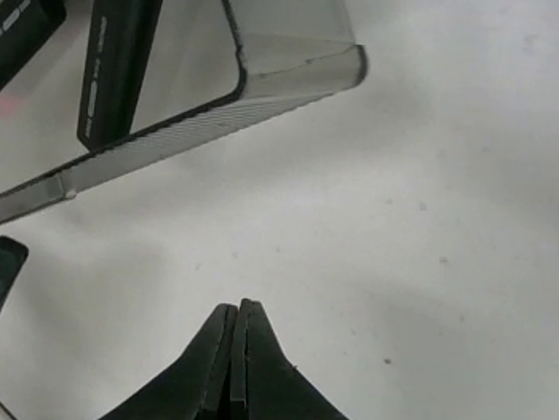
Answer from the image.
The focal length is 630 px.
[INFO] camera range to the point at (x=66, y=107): 352 millimetres.
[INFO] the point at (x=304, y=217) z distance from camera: 256 millimetres.
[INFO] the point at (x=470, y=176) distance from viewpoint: 204 millimetres.
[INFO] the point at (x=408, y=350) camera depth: 231 millimetres.
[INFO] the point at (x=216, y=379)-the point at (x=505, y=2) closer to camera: The point at (x=216, y=379).
